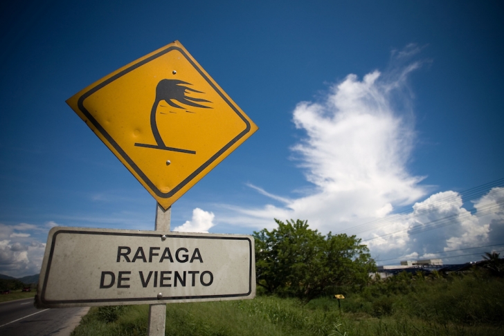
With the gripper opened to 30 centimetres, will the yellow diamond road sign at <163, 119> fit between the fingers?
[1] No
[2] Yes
1

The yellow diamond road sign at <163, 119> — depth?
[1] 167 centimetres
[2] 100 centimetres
1

